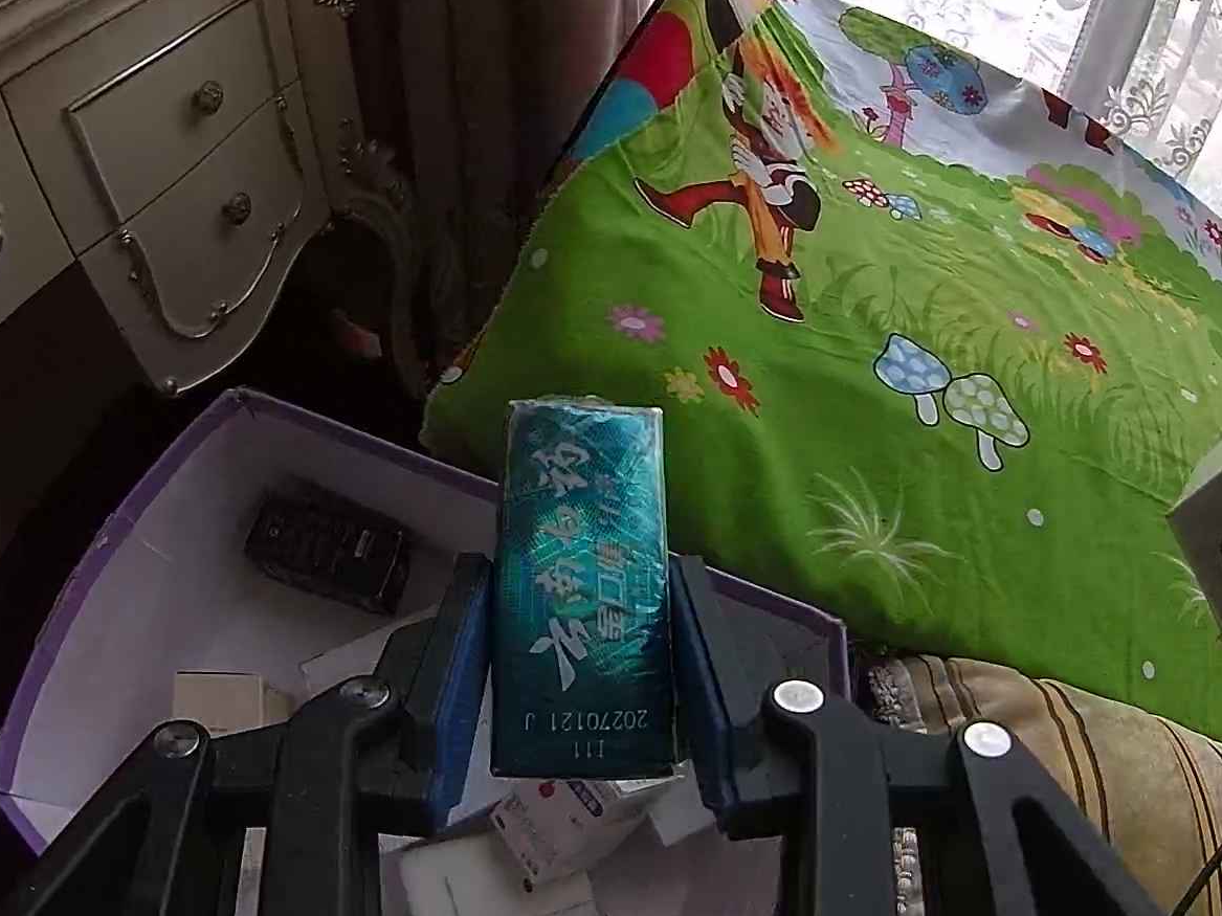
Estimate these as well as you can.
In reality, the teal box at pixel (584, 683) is 3 centimetres wide.
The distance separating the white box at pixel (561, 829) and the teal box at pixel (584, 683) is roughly 18 centimetres.
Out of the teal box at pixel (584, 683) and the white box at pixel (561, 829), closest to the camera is the teal box.
